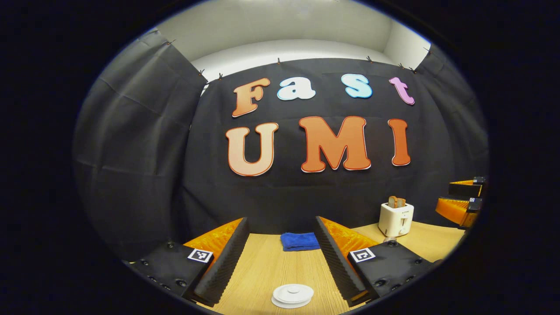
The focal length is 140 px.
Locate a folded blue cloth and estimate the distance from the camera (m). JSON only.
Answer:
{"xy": [300, 241], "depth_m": 0.530}

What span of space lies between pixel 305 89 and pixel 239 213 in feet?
3.125

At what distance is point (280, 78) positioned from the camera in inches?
33.10

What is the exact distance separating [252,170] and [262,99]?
514 mm

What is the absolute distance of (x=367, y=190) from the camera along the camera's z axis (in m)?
0.614

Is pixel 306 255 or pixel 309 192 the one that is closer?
pixel 306 255

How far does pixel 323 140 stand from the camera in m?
0.704

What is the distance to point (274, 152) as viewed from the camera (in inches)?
29.37

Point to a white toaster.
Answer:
(396, 219)

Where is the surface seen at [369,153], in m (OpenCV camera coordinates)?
(0.483, -0.030, 0.640)

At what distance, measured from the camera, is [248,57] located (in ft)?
3.381

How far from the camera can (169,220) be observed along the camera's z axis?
1.762 ft

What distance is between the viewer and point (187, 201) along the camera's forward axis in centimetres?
75.9

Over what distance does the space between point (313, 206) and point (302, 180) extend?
0.164 meters

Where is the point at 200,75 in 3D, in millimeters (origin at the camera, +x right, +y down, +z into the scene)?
(-724, -861, 903)

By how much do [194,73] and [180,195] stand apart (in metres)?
1.120

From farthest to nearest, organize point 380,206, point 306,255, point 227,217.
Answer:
1. point 227,217
2. point 380,206
3. point 306,255

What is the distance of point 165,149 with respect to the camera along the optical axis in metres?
0.612

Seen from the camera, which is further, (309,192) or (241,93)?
(241,93)
